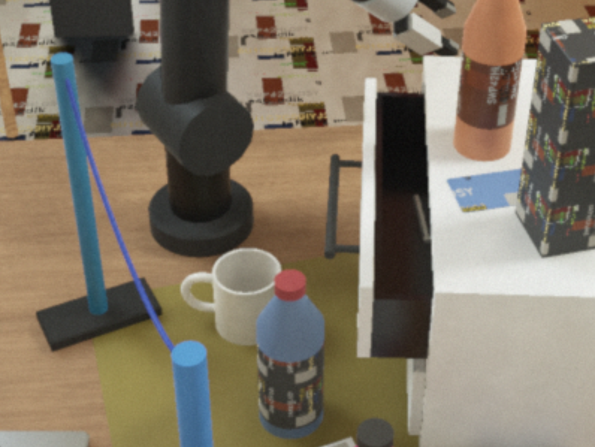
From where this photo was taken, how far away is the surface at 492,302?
102.7 cm
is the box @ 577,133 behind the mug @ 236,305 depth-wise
No
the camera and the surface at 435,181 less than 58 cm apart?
No
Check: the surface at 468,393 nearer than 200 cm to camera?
Yes
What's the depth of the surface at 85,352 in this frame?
129.9 cm
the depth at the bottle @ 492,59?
108.8 cm
